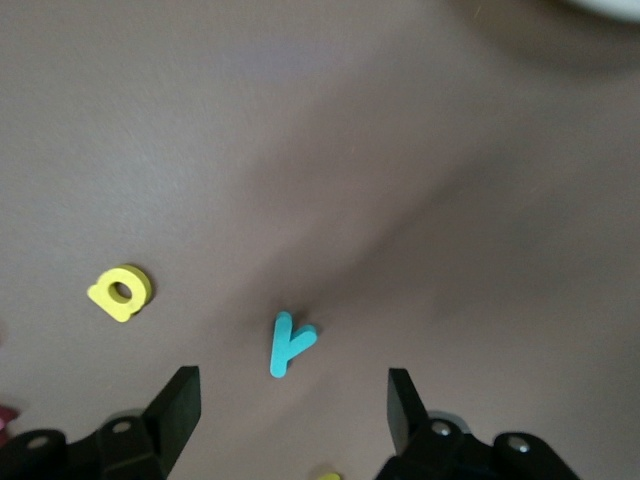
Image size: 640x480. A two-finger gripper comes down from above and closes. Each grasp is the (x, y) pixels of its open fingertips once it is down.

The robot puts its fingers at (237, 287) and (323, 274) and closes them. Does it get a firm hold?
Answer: No

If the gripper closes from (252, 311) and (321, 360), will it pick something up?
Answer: Yes

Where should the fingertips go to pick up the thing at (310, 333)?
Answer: [[251, 350], [334, 335]]

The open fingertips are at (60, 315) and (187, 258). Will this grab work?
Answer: Yes

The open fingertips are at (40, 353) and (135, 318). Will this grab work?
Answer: No

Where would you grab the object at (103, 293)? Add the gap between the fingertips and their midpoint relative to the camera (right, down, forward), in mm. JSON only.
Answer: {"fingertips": [[95, 319], [155, 257]], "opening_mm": 47, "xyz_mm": [-101, 24, 197]}

